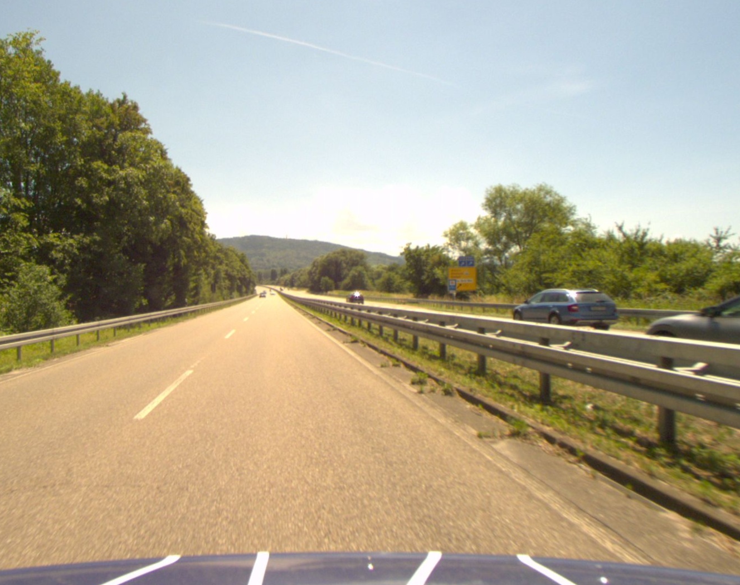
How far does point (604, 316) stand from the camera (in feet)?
54.6

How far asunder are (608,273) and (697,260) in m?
3.45

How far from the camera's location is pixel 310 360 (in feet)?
39.9

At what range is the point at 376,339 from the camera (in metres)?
16.2

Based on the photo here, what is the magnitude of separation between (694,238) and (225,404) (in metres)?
28.1

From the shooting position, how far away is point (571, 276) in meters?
33.3

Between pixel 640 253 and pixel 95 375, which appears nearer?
pixel 95 375

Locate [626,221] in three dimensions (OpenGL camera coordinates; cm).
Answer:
(1272, 365, -2981)

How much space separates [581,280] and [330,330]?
21.1 meters

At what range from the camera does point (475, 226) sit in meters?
58.6

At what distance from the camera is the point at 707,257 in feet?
85.6

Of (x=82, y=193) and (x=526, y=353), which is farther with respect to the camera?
(x=82, y=193)

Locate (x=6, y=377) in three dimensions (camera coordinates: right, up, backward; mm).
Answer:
(-8037, -1894, -9808)

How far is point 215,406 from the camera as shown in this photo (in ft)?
23.8

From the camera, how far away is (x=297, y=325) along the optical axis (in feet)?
80.5

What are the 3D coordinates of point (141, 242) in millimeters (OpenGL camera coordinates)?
(-15330, 3396, -31537)

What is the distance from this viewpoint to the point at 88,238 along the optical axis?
1020 inches

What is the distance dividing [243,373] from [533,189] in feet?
148

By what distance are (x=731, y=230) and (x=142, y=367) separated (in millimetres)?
29383

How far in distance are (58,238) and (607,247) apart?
36.0 meters

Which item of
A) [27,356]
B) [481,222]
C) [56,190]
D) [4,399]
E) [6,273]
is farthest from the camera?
[481,222]

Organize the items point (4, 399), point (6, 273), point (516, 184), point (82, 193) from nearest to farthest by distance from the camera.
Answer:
point (4, 399) → point (6, 273) → point (82, 193) → point (516, 184)

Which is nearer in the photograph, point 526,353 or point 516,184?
point 526,353
